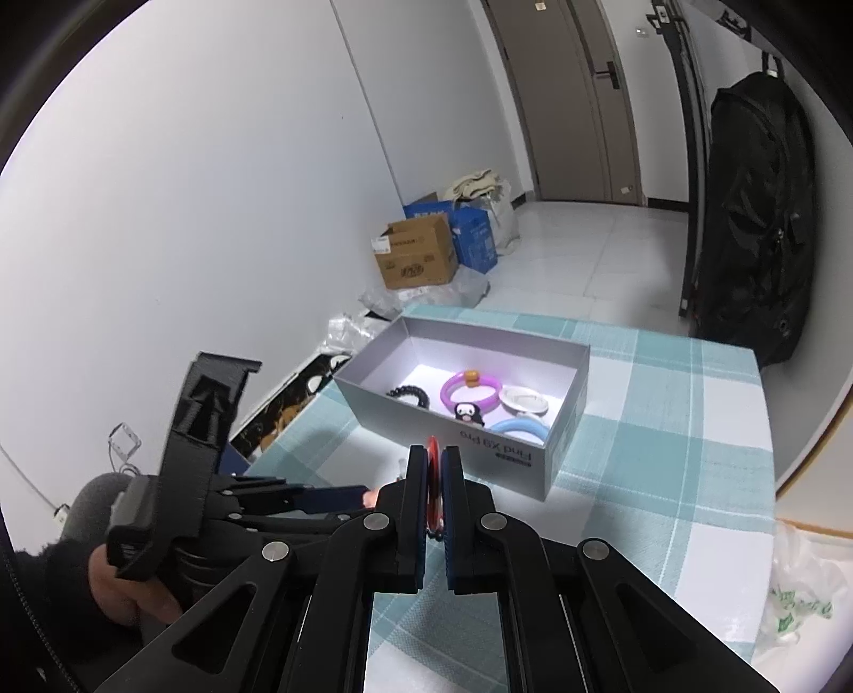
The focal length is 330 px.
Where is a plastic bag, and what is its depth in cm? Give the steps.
Location: (469, 284)
Opposite edges: (361, 302), (488, 283)
Apparent span = √((488 − 361)² + (302 − 283)²) = 128 px
Physical span ≈ 49.7 cm
Distance = focal length × physical span ÷ apparent span = 330 × 49.7 ÷ 128 = 128.1 cm
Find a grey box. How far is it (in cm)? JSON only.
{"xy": [413, 345], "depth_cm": 33.3}
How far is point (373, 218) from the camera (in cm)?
118.8
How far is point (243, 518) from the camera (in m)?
0.14
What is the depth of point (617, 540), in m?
0.16
